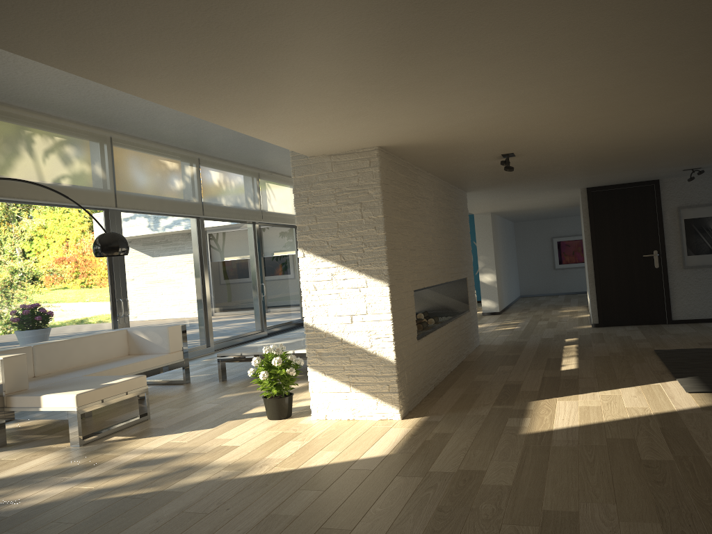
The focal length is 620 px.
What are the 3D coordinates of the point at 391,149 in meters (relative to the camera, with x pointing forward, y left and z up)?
(4.57, -0.26, 0.81)

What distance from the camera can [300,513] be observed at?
2.82 meters

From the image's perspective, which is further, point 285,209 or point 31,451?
point 285,209

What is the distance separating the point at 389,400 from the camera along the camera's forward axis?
4.39 m

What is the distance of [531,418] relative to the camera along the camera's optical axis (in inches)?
162

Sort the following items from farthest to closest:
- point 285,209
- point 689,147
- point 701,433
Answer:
point 285,209 → point 689,147 → point 701,433

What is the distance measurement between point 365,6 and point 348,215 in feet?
8.21

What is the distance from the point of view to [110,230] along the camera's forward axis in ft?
24.7

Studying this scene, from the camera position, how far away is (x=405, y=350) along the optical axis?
460 cm

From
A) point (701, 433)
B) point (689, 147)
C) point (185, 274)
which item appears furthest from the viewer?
point (185, 274)

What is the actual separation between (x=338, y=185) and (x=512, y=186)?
3.81 metres

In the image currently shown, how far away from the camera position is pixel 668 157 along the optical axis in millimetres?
6232

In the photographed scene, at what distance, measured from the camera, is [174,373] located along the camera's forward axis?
7.63m

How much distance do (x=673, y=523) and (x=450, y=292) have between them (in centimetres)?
512

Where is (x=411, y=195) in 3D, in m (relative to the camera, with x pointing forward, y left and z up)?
(5.19, -0.47, 0.53)

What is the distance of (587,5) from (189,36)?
1.41 m

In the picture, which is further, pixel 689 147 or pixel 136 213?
pixel 136 213

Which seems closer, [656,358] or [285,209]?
[656,358]

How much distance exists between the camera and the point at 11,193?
6207 millimetres

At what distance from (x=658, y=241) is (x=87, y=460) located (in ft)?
24.4

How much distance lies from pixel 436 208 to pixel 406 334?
1.80m

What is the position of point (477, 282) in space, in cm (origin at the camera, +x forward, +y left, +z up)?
(1524, -300, -58)

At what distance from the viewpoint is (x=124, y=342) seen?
21.7 feet
